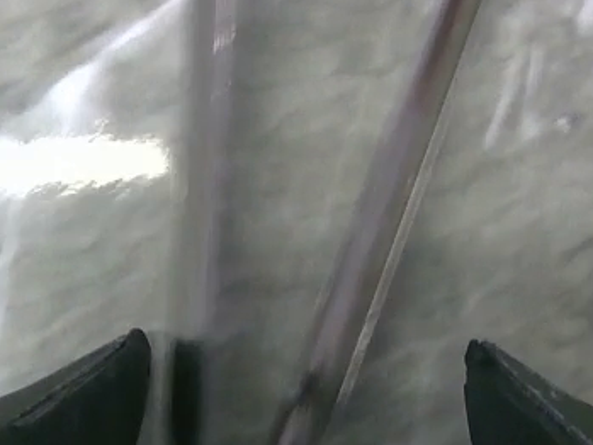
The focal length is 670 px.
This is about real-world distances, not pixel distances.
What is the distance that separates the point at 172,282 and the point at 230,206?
0.073ft

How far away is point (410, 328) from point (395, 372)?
0.01 metres

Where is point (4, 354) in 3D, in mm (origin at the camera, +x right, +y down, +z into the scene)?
(-65, 30, 150)

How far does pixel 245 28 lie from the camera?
16.0 cm

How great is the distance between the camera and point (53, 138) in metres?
0.15

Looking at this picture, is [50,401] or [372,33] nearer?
[50,401]

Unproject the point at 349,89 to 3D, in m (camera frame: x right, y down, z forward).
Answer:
(0.013, -0.032, 0.163)

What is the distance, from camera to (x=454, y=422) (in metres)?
0.16

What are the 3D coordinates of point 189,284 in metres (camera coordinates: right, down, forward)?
(-0.025, 0.015, 0.156)

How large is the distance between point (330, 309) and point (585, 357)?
70 mm

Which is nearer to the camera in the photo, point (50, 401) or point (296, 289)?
point (50, 401)

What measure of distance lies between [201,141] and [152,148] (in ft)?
0.04

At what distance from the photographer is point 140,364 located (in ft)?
0.47

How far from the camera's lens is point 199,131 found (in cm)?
15.8

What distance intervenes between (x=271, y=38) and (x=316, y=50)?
0.037ft

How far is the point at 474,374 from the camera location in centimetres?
13.4

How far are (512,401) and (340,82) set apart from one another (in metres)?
0.09

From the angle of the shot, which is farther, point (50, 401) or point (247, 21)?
point (247, 21)

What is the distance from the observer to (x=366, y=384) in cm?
16.1

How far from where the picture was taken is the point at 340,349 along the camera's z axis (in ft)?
0.53

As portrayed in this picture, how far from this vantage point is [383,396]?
6.38 inches
